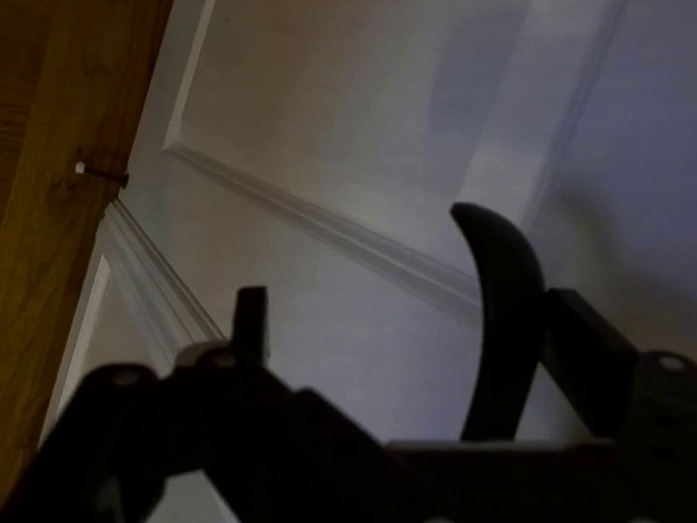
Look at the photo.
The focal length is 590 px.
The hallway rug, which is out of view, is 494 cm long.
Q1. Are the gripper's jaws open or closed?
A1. The gripper's jaws are open, with a gap between them.

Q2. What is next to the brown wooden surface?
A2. A white panelled surface

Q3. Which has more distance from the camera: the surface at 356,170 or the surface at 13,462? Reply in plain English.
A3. The surface at 13,462.

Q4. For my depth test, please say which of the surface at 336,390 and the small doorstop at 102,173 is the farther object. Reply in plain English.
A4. That would be the small doorstop at 102,173.

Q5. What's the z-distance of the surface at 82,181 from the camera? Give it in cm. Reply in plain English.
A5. Approximately 92.4 cm.

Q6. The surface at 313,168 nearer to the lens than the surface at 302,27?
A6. Yes

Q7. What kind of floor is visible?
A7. The floor is brown and looks like wood.

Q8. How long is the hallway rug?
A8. 494 cm

